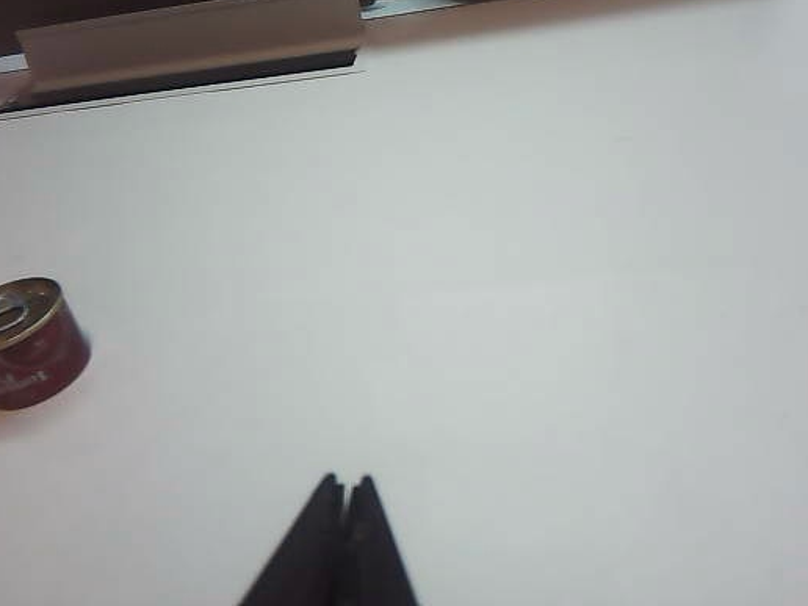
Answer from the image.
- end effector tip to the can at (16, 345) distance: 28 centimeters.
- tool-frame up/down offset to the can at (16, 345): Down: 13 centimeters.
